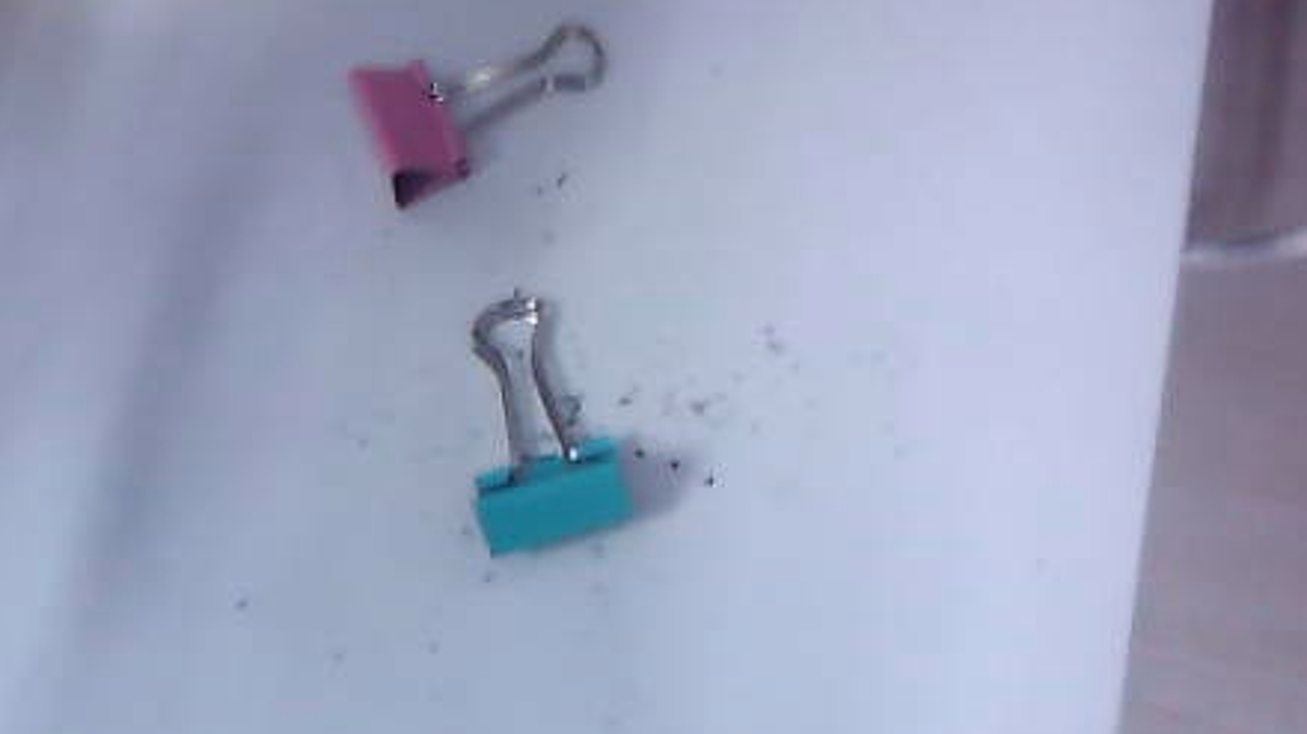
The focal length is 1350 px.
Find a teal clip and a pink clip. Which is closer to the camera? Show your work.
Teal clip: at (542, 500), depth ≈ 22.8 cm
Pink clip: at (417, 129), depth ≈ 25.9 cm
Comparison: 22.8 < 25.9
Answer: teal clip
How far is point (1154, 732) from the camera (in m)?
0.267
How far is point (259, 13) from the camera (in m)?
0.284
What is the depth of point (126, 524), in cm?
25.6
